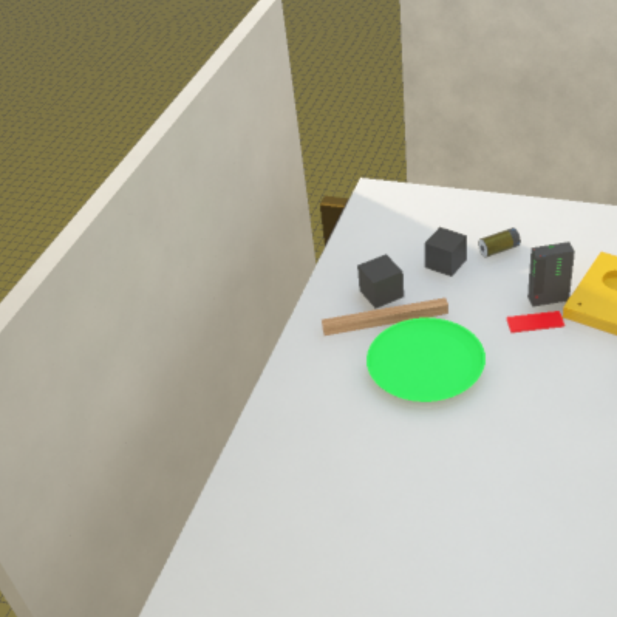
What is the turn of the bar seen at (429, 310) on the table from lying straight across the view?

8 degrees.

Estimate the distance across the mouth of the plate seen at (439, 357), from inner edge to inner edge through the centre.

13 cm.

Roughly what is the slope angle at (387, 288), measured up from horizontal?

89 degrees.

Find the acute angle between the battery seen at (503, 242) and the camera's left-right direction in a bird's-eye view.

22 degrees.

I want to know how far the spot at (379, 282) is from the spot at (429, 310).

7 cm.

